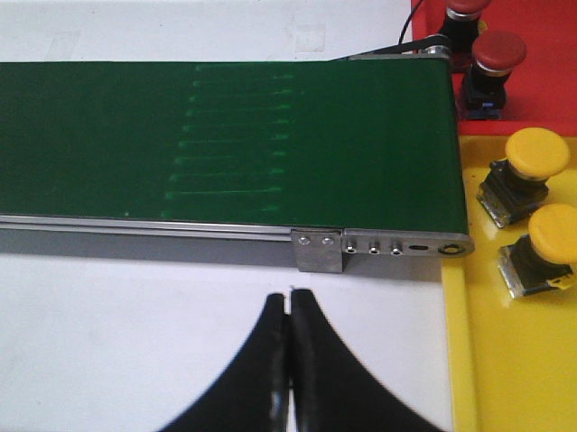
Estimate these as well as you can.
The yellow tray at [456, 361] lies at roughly 0.281 m from the camera.
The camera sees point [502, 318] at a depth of 0.312 m.
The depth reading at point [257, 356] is 0.082 m.
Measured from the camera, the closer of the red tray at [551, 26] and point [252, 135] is point [252, 135].
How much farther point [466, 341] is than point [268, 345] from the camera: 0.200 m.
